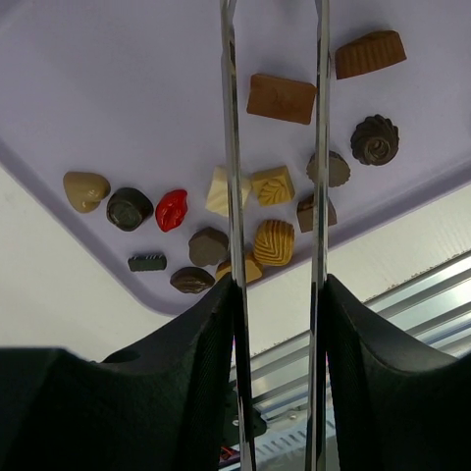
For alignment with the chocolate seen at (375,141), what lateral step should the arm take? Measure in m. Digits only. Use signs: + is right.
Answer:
0.054
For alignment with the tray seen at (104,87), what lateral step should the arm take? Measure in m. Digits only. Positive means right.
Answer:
-0.103
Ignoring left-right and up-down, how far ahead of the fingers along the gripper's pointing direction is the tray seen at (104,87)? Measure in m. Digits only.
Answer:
0.131
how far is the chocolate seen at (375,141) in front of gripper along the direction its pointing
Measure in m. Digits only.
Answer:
0.099
